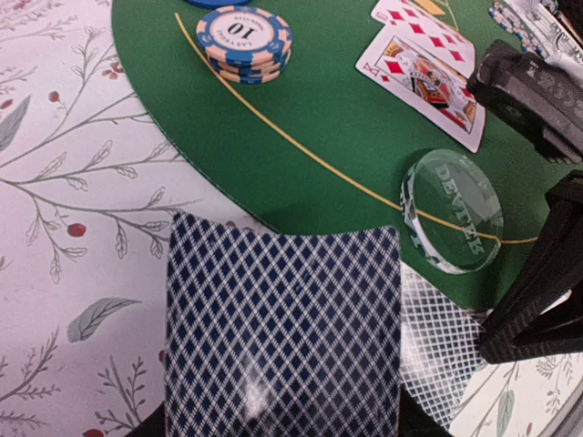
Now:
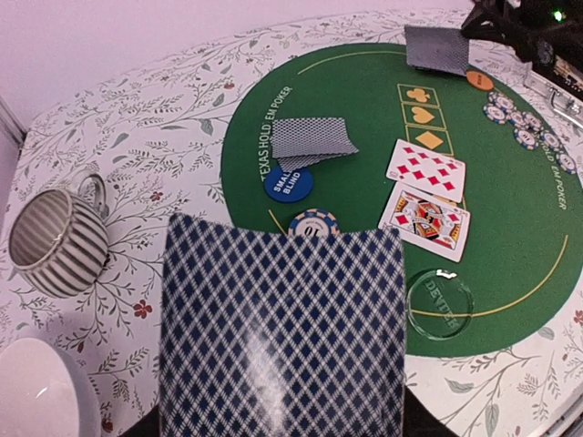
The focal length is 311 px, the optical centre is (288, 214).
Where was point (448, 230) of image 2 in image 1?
[461, 105]
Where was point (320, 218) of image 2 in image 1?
[260, 17]
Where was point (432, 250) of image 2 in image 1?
[439, 125]
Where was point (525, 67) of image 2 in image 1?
[526, 5]
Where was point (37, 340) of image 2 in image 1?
out of view
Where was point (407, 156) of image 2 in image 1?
[402, 5]
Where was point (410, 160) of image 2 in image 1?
[405, 10]
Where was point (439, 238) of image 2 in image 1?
[449, 109]
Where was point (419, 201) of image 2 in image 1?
[419, 56]
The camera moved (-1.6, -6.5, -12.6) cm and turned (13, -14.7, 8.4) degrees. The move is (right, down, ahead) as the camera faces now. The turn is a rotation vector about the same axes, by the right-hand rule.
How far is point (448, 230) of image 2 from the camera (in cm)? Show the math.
Match in image 1: (461, 105)
Lens distortion: too large to triangulate
Estimated depth: about 26.9 cm
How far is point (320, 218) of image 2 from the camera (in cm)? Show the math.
Match in image 1: (260, 17)
Lens distortion: too large to triangulate
Estimated depth: about 26.6 cm
